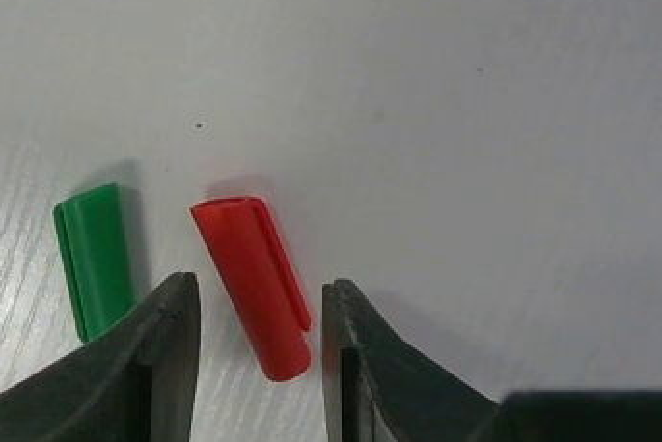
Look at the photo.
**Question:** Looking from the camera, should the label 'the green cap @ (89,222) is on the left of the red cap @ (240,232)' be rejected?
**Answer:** no

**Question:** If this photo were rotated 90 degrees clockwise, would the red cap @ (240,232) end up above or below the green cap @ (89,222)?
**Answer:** below

